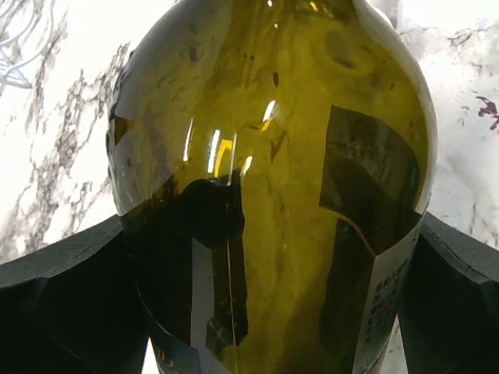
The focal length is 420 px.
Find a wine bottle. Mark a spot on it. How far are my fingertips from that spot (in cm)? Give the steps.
Where the fingertips would meet: pixel (276, 200), depth ≈ 14.9 cm
Wine bottle: pixel (272, 133), depth ≈ 6.8 cm
Forward = object depth - fingertip depth = 6.8 - 14.9 = -8.1 cm
Right of the fingertips ≈ 0.3 cm
Down from the fingertips ≈ -2.1 cm
Total distance = √(forward² + right² + down²) = √((-8.1)² + 0.3² + (-2.1)²) = 8.4 cm
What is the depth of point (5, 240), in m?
0.370
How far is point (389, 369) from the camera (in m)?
0.227
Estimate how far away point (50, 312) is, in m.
0.071
